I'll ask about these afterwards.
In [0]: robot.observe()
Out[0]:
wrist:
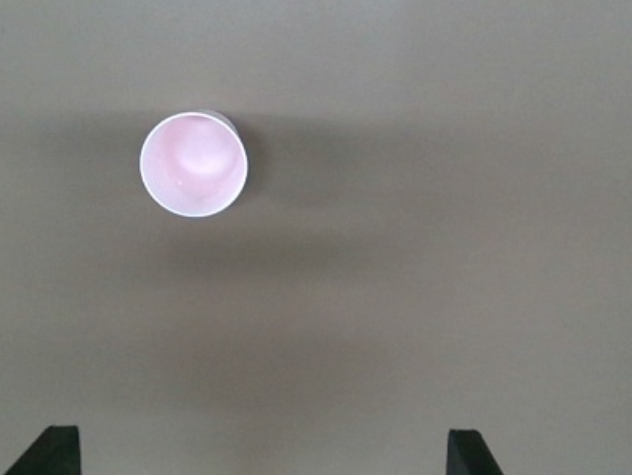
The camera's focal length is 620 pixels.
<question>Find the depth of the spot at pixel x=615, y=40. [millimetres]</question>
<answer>509 millimeters.</answer>
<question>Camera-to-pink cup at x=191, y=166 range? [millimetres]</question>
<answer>514 millimeters.</answer>
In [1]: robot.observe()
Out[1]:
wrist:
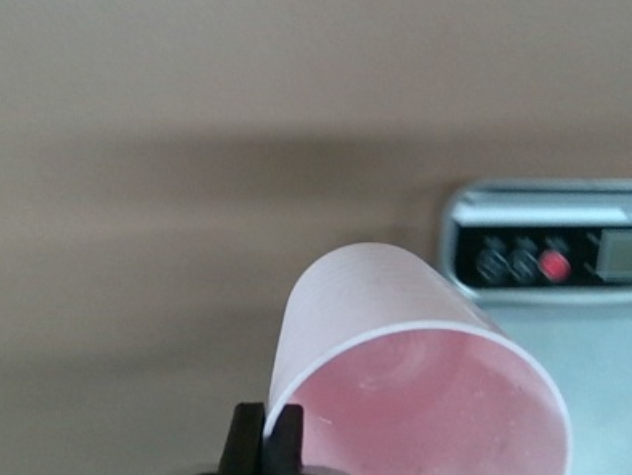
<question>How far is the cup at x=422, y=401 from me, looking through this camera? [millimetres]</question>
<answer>216 millimeters.</answer>
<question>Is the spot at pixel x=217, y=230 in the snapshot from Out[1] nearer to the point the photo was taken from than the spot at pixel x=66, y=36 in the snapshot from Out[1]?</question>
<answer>No.</answer>
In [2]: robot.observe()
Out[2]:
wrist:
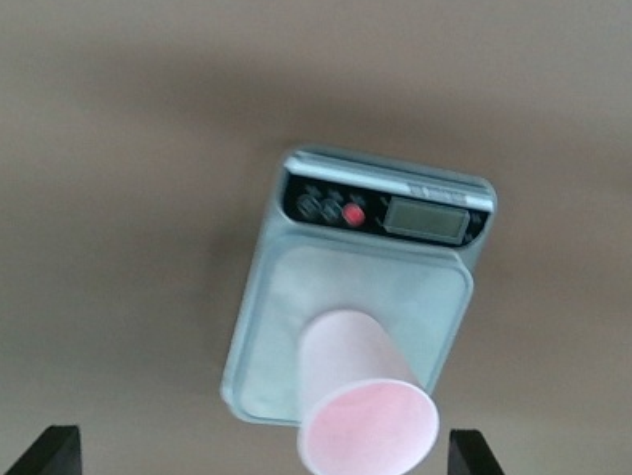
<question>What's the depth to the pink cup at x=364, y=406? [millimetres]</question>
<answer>334 millimeters.</answer>
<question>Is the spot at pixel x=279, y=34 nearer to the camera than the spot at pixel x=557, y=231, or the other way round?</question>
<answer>The spot at pixel x=279, y=34.</answer>
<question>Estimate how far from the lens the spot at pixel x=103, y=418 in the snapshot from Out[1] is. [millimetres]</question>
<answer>296 millimeters.</answer>
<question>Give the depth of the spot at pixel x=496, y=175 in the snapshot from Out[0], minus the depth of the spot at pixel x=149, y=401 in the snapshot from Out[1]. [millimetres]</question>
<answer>246 millimeters.</answer>
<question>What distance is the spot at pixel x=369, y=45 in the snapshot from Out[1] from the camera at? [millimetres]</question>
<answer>252 millimeters.</answer>
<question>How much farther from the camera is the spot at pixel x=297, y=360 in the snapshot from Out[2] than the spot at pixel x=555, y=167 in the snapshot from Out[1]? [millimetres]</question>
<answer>131 millimeters.</answer>
